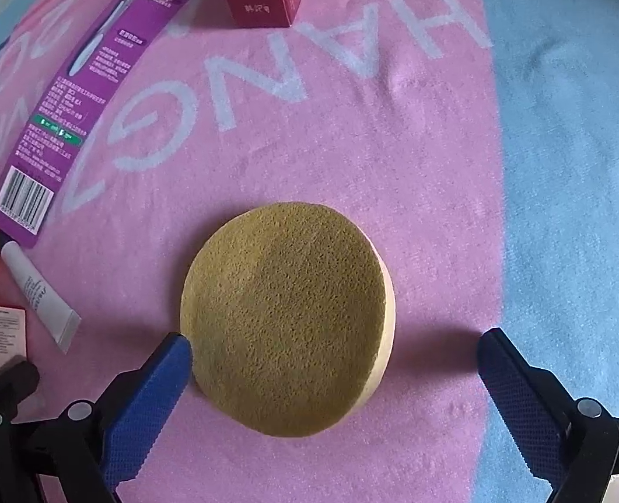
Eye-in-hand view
The estimated depth of pixel (491,161) from the camera is 12.1 cm.
From the camera, pixel (79,73) is more distant than the round yellow sponge at pixel (289,317) by 3.5 cm.
From the viewpoint of this photo, pixel (118,202) is 14.1 cm away.
The range from the camera to pixel (500,193) is 11.8 cm.
A straight line from the round yellow sponge at pixel (289,317) to pixel (118,202) would be 9.3 cm long.
The camera is separated from pixel (181,236) by 13.3 cm.
